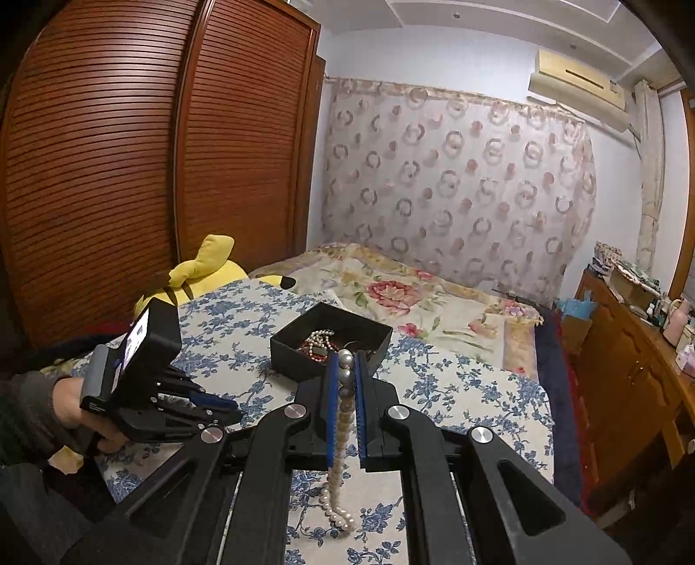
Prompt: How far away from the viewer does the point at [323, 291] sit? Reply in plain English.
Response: 1.07 metres.

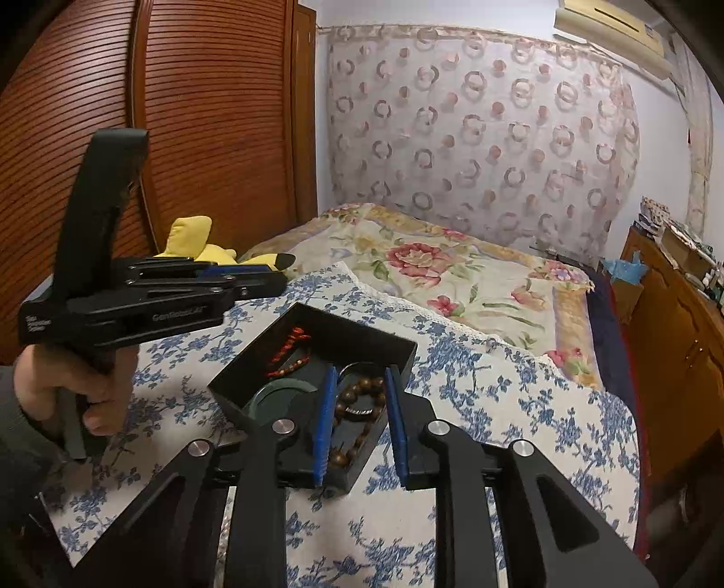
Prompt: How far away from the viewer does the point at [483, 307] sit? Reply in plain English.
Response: 0.83 metres.

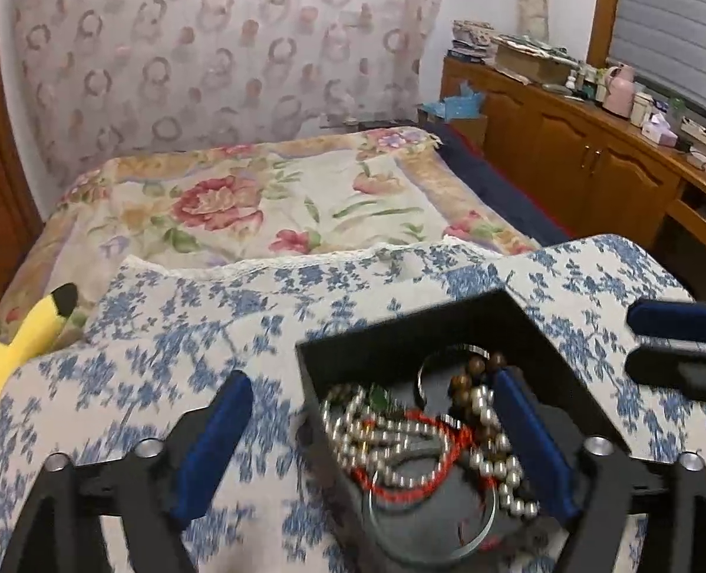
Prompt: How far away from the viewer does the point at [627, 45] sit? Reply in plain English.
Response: 1.09 metres.

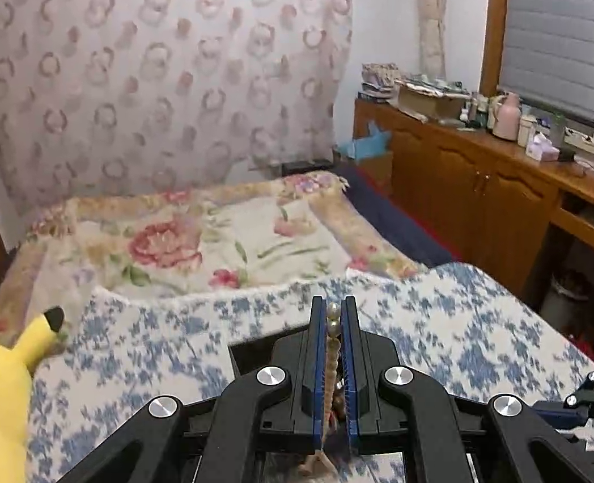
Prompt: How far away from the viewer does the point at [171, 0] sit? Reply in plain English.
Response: 1.49 metres.

